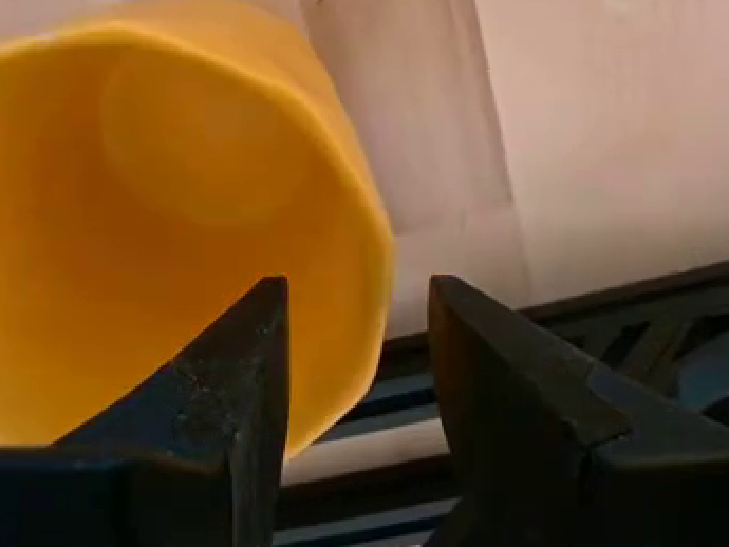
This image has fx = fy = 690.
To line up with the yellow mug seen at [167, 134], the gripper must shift left.
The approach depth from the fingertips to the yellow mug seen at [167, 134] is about 3.6 inches.
